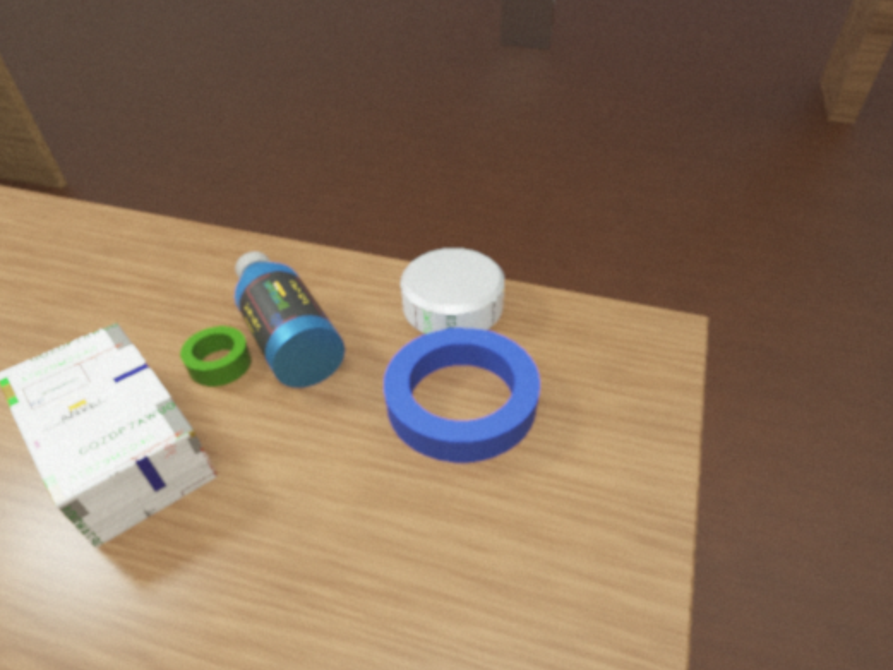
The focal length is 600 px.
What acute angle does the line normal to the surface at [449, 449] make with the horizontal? 1°.
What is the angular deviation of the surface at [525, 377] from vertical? 90°.
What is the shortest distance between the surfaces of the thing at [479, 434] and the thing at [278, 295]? 3.8 cm.
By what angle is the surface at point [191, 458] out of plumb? 0°.
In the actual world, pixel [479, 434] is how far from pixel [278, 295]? 18.4 cm.
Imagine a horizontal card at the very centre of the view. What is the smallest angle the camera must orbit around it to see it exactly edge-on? 42°.
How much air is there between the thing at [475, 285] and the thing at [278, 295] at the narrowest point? 6.4 cm.
